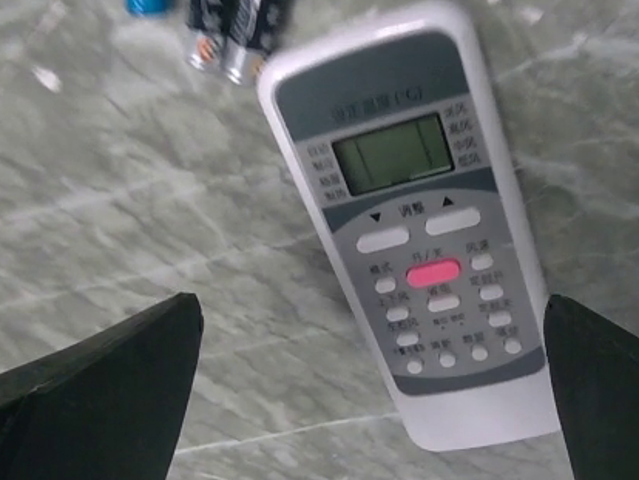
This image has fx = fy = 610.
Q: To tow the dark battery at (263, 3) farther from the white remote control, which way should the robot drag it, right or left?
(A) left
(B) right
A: (A)
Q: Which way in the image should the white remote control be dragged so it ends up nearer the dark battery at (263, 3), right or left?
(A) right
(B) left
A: (B)
